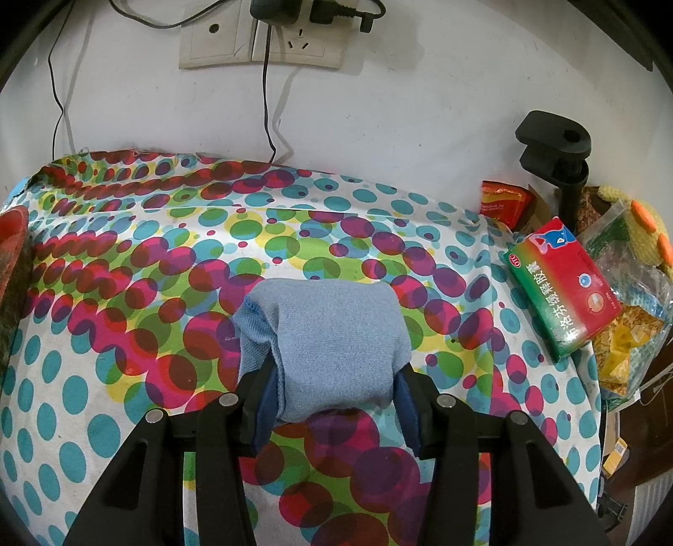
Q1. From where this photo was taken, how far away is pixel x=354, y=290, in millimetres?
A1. 105mm

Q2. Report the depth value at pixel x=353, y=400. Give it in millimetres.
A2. 89mm

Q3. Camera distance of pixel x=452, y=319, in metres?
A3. 0.167m

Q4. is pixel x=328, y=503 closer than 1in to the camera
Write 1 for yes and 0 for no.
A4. 0

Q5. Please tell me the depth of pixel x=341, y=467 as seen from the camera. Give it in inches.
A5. 3.9in

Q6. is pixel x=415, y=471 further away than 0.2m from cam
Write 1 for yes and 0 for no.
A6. 0

